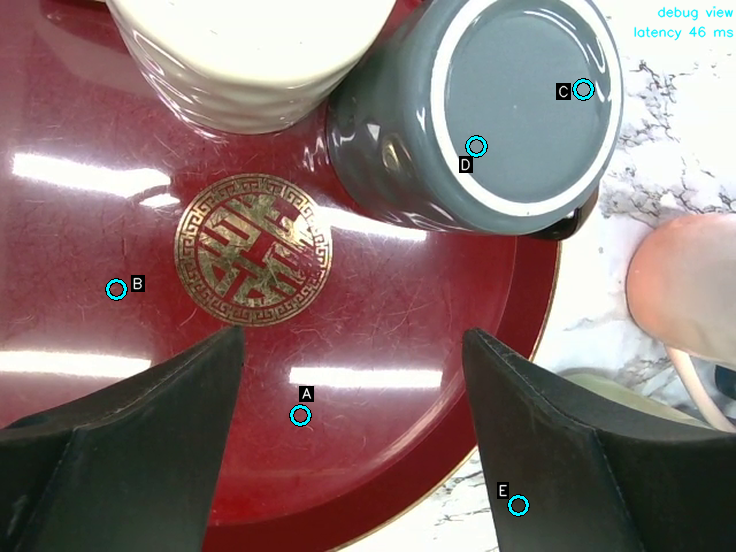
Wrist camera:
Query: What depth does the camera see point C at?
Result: 14.5 centimetres
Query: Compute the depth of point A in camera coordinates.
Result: 22.8 centimetres
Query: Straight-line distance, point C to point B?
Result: 19.5 centimetres
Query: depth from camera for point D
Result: 13.7 centimetres
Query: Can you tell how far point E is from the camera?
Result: 9.3 centimetres
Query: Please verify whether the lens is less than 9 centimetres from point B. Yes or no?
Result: no
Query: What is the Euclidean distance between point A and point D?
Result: 15.8 centimetres
